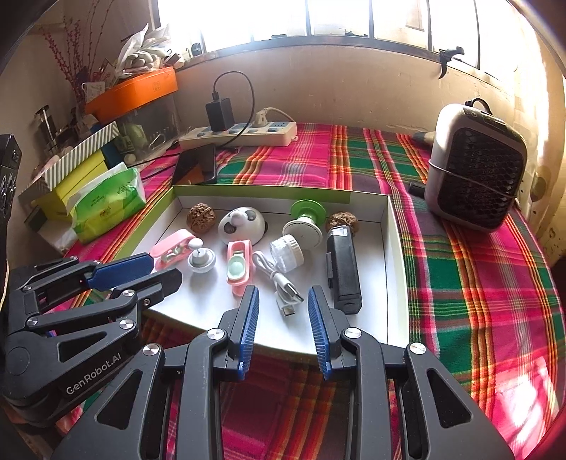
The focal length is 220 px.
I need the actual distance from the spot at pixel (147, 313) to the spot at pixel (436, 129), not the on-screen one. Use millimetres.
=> 320
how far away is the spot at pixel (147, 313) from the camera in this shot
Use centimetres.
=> 14.1
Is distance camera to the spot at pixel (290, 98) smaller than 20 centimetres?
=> No.
